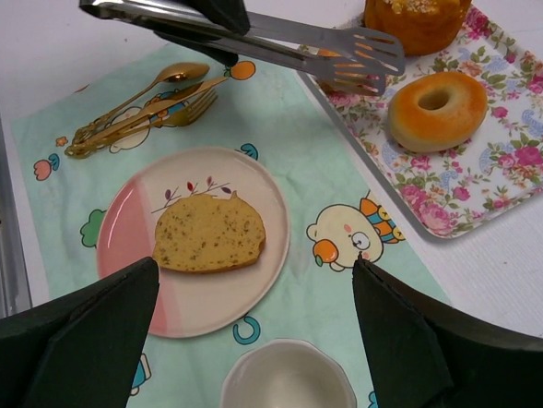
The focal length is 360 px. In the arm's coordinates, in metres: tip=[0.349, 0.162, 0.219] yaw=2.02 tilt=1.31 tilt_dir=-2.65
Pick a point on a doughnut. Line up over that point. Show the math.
Doughnut: at (437, 111)
Going straight down, the gripper lands at: (293, 335)
Gap right in the image ≈ 0.149 m
Gap up in the image ≈ 0.203 m
Image right, in the arm's axes = (cos(yaw), sin(yaw)) = (cos(2.02), sin(2.02)) = (-0.434, 0.901)
Image up, in the arm's axes = (-sin(yaw), cos(yaw)) = (-0.901, -0.434)
Move = gap right * image right + gap up * image up = 0.149 * (-0.434, 0.901) + 0.203 * (-0.901, -0.434) = (-0.248, 0.046) m
Target = tip + move = (0.349, 0.162) + (-0.248, 0.046) = (0.101, 0.208) m
Distance to move = sqrt((-0.248)^2 + 0.046^2) = 0.252 m
Lined up already (within 0.02 m)? 0.252 >= 0.02, so no
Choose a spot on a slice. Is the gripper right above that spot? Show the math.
Slice: at (207, 234)
Going straight down, the gripper lands at: (293, 335)
Gap right in the image ≈ -0.079 m
Gap up in the image ≈ 0.091 m
Image right, in the arm's axes = (cos(yaw), sin(yaw)) = (cos(2.02), sin(2.02)) = (-0.434, 0.901)
Image up, in the arm's axes = (-sin(yaw), cos(yaw)) = (-0.901, -0.434)
Move = gap right * image right + gap up * image up = -0.079 * (-0.434, 0.901) + 0.091 * (-0.901, -0.434) = (-0.048, -0.111) m
Target = tip + move = (0.349, 0.162) + (-0.048, -0.111) = (0.301, 0.051) m
Distance to move = sqrt((-0.048)^2 + (-0.111)^2) = 0.121 m
Lined up (within 0.02 m)? 0.121 >= 0.02, so no
